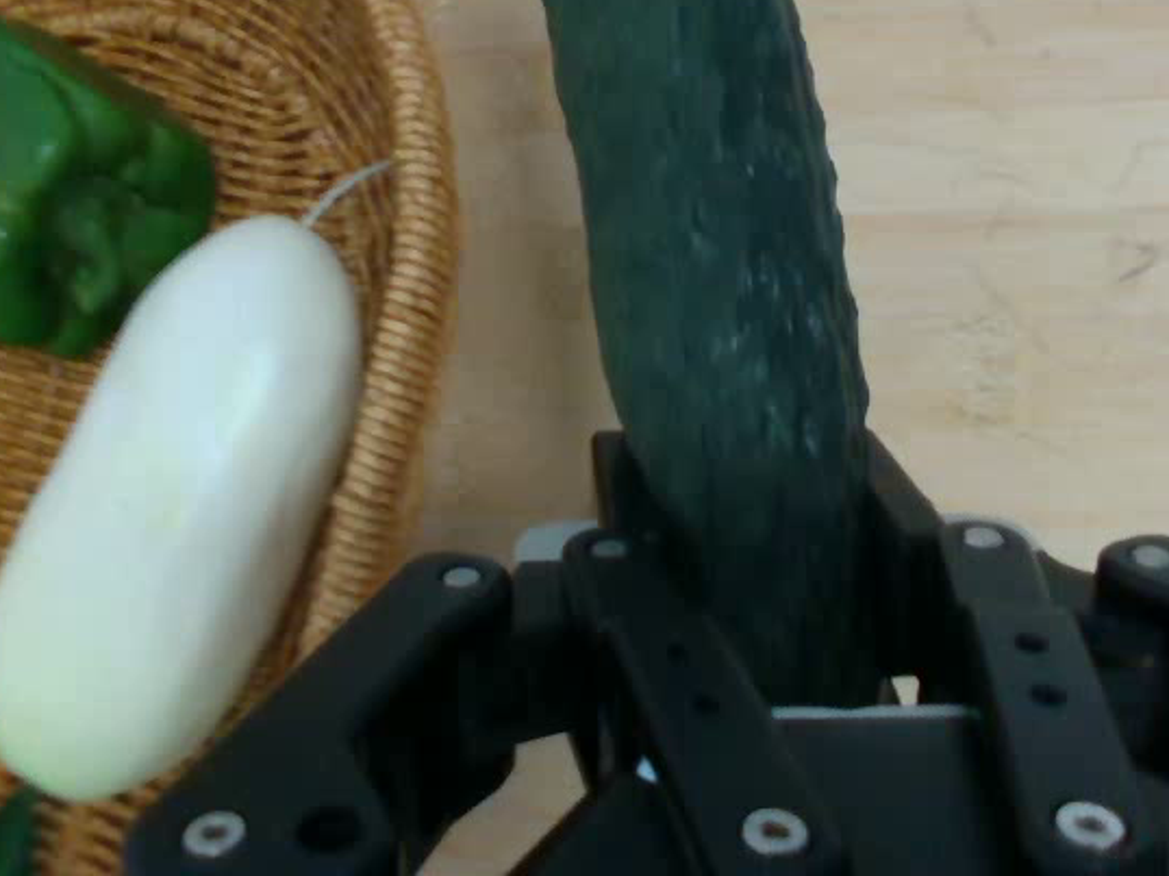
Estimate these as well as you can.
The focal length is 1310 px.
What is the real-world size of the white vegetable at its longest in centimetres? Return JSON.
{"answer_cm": 15.3}
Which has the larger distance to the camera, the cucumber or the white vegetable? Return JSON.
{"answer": "white vegetable"}
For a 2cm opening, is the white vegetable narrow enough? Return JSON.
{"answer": false}
